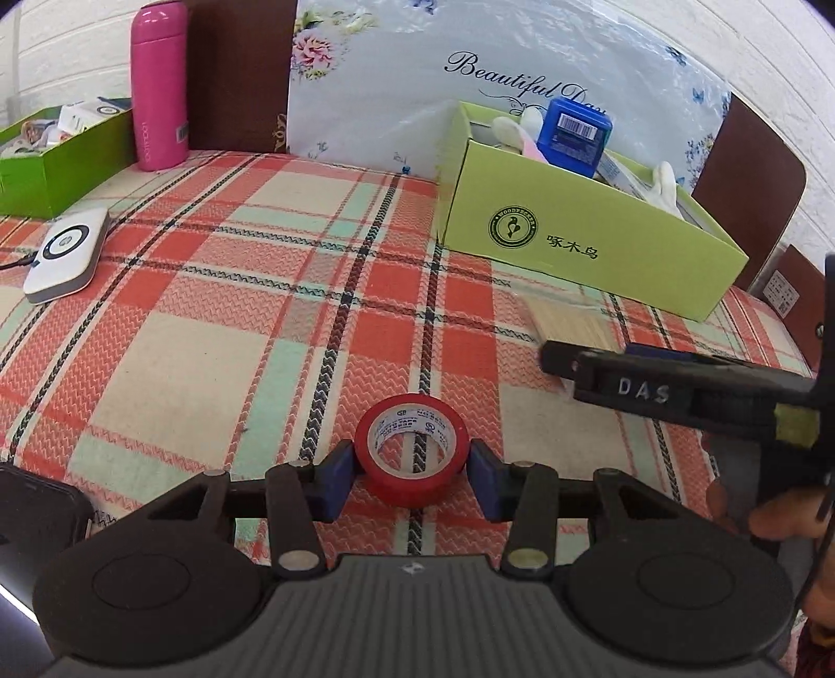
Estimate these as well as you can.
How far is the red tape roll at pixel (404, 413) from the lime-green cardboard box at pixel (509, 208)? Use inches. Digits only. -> 6.8
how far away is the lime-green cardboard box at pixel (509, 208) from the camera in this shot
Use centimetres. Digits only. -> 25.3
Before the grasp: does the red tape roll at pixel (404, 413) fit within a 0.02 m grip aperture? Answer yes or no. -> no
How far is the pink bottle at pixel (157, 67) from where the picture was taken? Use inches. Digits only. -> 9.5
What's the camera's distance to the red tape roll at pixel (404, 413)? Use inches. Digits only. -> 6.2
